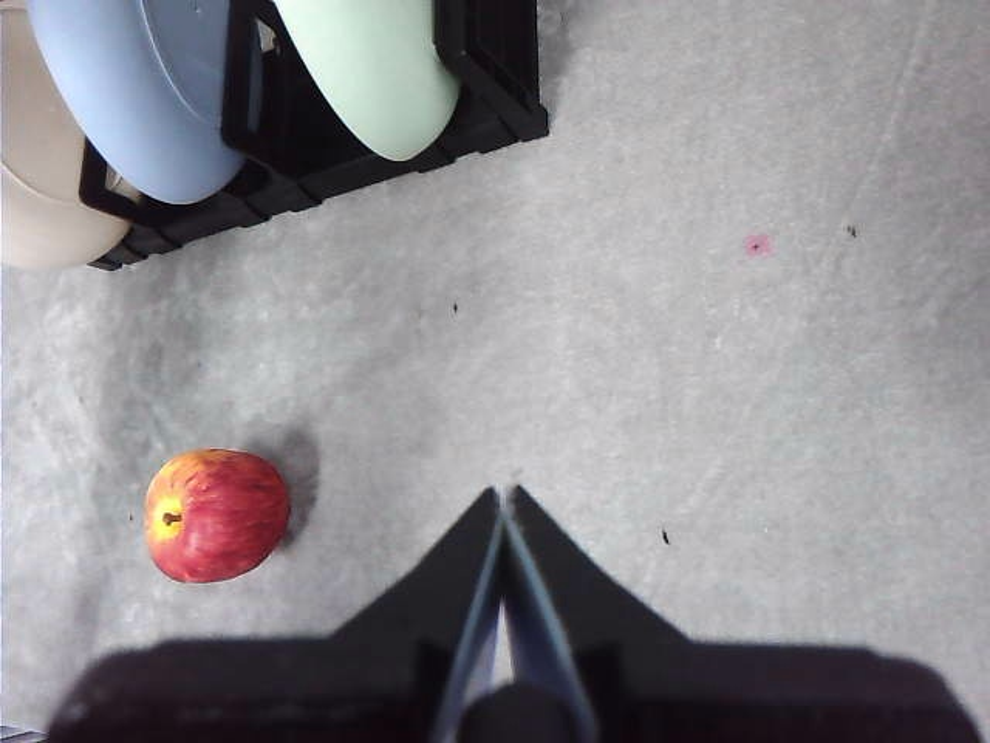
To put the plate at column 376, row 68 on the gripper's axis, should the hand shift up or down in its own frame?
Up.
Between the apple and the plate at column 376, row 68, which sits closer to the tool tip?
The plate.
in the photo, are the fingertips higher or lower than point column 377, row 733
Higher.
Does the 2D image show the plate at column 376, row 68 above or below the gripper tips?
Above.
